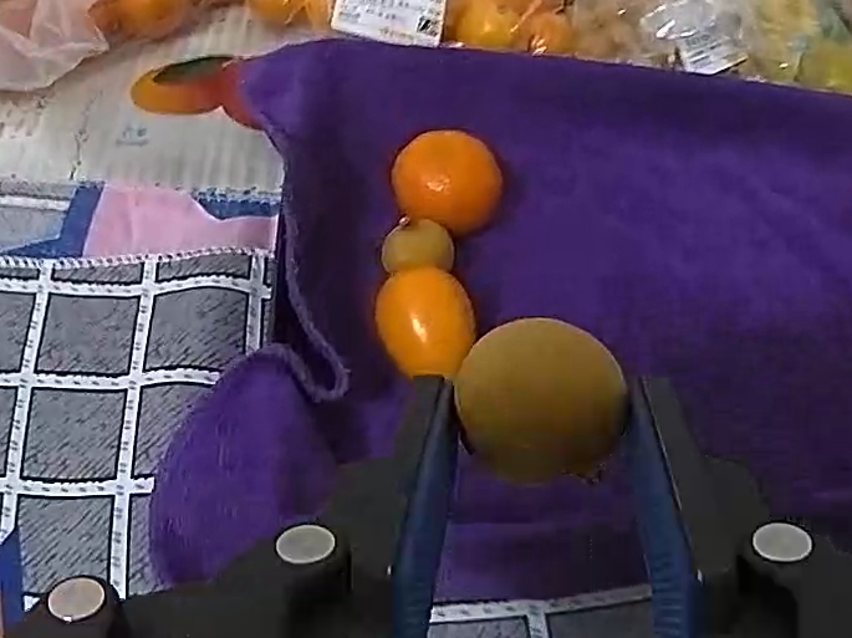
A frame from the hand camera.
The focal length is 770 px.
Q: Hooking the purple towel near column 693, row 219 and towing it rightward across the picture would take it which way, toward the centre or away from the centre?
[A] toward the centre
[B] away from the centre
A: B
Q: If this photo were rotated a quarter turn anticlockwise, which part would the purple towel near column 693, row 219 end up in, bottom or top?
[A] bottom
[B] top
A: B
